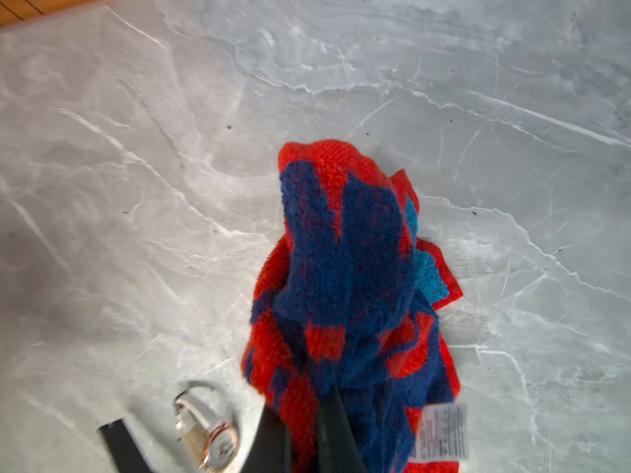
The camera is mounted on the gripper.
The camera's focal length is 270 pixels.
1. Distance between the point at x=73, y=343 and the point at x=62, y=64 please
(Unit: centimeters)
They're about 31.8 centimeters apart.
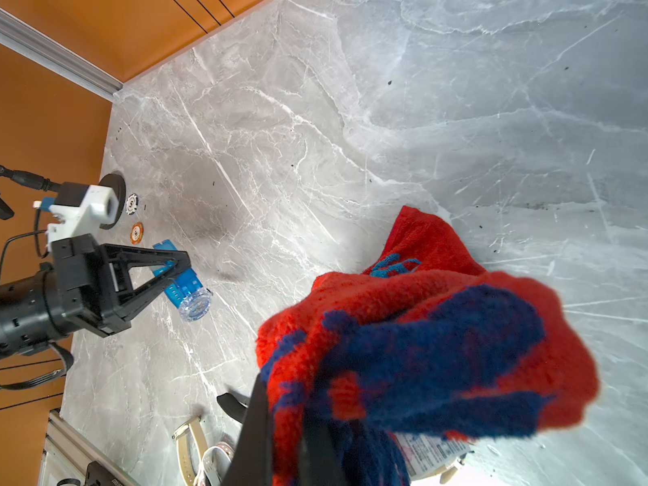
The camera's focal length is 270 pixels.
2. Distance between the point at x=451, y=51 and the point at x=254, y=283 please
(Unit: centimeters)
They're about 32.1 centimeters apart.
